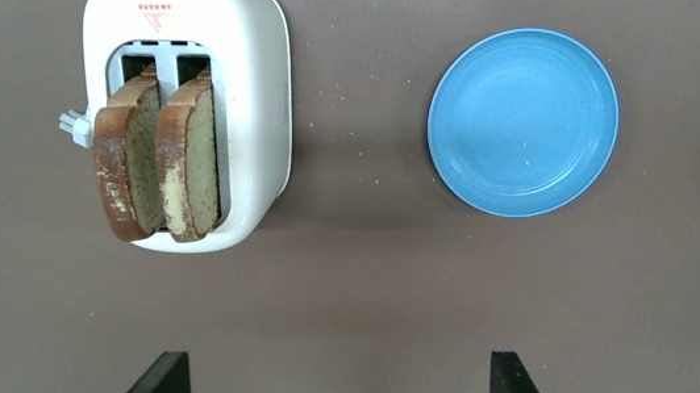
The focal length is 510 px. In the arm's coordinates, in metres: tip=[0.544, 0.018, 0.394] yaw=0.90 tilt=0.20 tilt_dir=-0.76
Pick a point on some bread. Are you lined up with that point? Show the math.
Bread: pixel (125, 124)
Where the gripper would land: (370, 121)
Gap right in the image: about -0.153 m
Gap up in the image: about 0.043 m
Image right, in the arm's axes = (cos(yaw), sin(yaw)) = (cos(0.90), sin(0.90)) = (0.622, 0.783)
Image up, in the arm's axes = (-sin(yaw), cos(yaw)) = (-0.783, 0.622)
Move = gap right * image right + gap up * image up = -0.153 * (0.622, 0.783) + 0.043 * (-0.783, 0.622) = (-0.129, -0.093) m
Goal = tip + move = (0.544, 0.018) + (-0.129, -0.093) = (0.415, -0.075) m
Distance to move = sqrt((-0.129)^2 + (-0.093)^2) = 0.159 m
Lined up (within 0.02 m)? 0.159 >= 0.02, so no
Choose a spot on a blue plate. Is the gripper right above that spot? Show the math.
Blue plate: pixel (523, 117)
Where the gripper would land: (370, 121)
Gap right in the image: about 0.164 m
Gap up in the image: about 0.001 m
Image right, in the arm's axes = (cos(yaw), sin(yaw)) = (cos(0.90), sin(0.90)) = (0.622, 0.783)
Image up, in the arm's axes = (-sin(yaw), cos(yaw)) = (-0.783, 0.622)
Move = gap right * image right + gap up * image up = 0.164 * (0.622, 0.783) + 0.001 * (-0.783, 0.622) = (0.101, 0.129) m
Goal = tip + move = (0.544, 0.018) + (0.101, 0.129) = (0.645, 0.147) m
Distance to move = sqrt(0.101^2 + 0.129^2) = 0.164 m
Lined up (within 0.02 m)? 0.164 >= 0.02, so no
